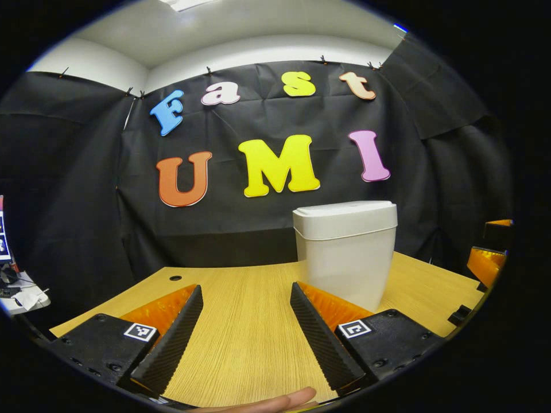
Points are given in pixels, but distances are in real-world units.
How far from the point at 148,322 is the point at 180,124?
0.98m

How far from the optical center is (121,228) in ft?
2.18

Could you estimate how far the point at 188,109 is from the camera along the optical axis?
30.01 inches

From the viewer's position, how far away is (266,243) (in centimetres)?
73.7

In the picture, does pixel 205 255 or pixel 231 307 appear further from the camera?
pixel 205 255

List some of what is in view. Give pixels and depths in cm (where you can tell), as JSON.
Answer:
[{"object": "white desktop garbage bin", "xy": [345, 252], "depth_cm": 27.4}, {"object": "cluttered side table", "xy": [25, 293]}, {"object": "wooden desk", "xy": [238, 321], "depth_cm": 33.3}]

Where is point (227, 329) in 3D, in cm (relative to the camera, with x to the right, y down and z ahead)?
(-9.2, 30.0, 29.9)

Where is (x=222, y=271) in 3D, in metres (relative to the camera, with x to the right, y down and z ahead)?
(-0.201, 0.294, 0.662)

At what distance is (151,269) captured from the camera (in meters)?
0.71

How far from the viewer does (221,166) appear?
2.543 ft

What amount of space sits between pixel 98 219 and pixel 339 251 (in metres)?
0.93

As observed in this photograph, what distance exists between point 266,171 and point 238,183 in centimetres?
13.5

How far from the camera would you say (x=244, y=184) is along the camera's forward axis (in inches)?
30.67

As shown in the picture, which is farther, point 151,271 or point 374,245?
point 151,271

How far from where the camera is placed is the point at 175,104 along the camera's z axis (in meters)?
0.75

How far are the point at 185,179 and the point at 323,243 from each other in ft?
2.33

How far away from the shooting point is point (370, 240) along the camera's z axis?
0.27 metres

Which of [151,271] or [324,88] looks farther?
[324,88]
